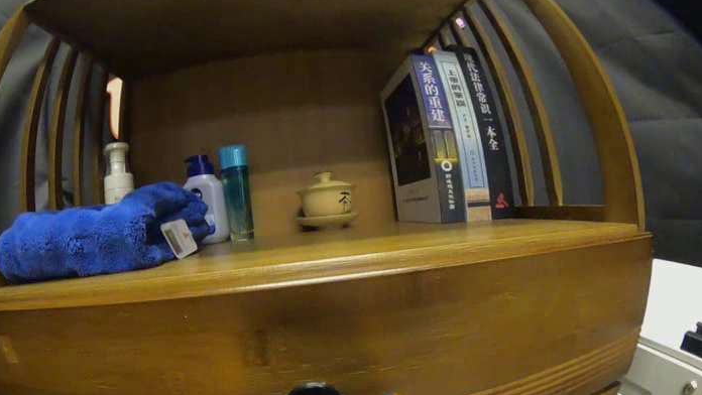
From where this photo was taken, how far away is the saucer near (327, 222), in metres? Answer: It's about 0.439 m away.
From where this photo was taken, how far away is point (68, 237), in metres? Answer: It's about 0.168 m away.
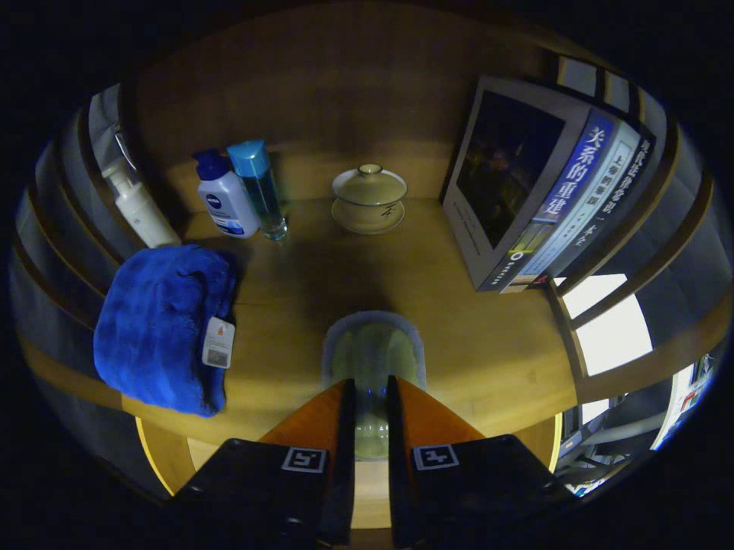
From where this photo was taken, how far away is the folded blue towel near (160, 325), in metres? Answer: It's about 0.148 m away.
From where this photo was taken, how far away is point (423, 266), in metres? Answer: It's about 0.283 m away.
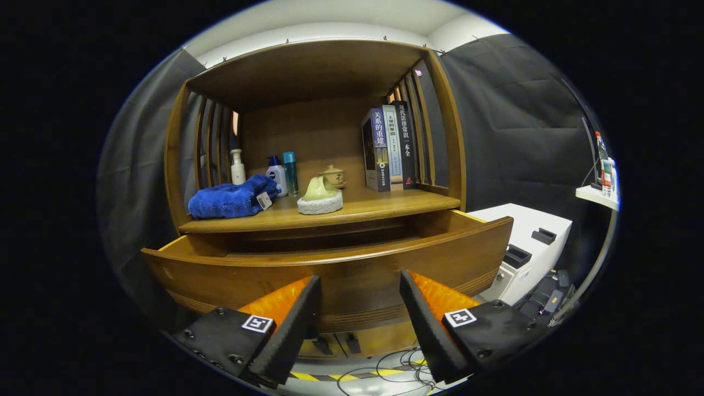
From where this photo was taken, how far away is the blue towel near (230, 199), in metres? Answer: It's about 0.278 m away.
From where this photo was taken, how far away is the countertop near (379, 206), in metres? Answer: It's about 0.294 m away.
